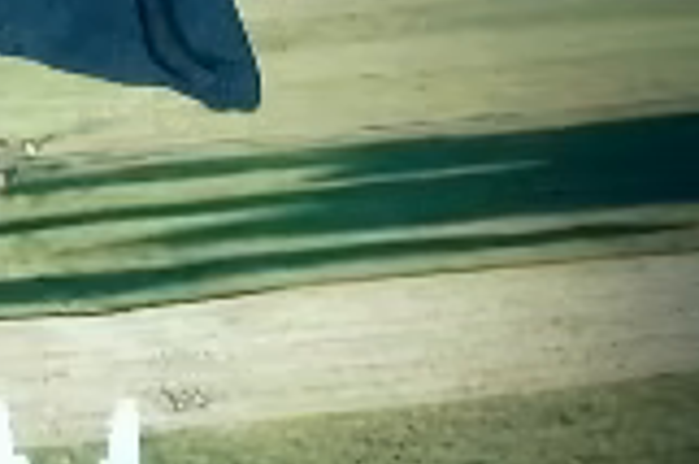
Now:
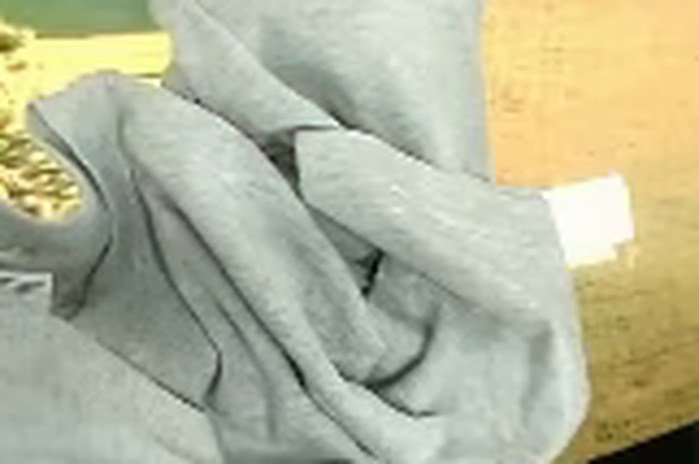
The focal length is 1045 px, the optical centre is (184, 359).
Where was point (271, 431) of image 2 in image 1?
out of view
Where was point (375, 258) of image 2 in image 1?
out of view
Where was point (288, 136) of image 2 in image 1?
out of view
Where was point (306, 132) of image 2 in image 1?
out of view
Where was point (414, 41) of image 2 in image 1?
out of view
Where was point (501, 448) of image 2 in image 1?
out of view
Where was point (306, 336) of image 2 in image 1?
out of view
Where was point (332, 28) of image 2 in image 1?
out of view
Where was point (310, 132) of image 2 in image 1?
out of view
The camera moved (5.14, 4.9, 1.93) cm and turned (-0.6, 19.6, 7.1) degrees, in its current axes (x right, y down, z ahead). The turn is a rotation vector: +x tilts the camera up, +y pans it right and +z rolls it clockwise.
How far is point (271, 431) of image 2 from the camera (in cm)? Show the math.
Same point in image 1: out of view, so can't triangulate
Estimated depth ≈ 41.3 cm
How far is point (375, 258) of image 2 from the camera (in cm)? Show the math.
Same point in image 1: out of view, so can't triangulate
Estimated depth ≈ 42.3 cm
